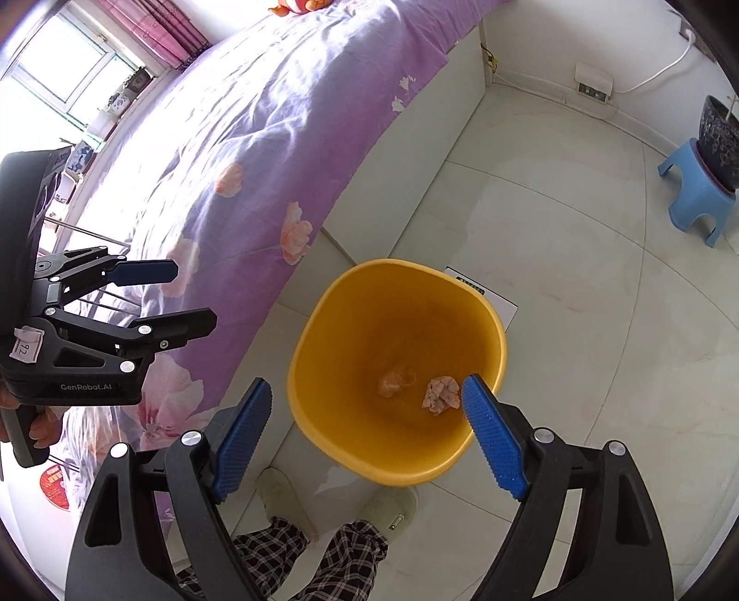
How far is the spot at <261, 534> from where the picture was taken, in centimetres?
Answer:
45.1
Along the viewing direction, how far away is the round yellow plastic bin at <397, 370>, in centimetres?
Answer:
47.4
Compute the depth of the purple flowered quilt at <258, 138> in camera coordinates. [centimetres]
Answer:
29.4
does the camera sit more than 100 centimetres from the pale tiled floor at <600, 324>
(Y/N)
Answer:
N
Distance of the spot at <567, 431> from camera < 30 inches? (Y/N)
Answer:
Y
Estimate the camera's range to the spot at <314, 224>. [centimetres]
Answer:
35.7
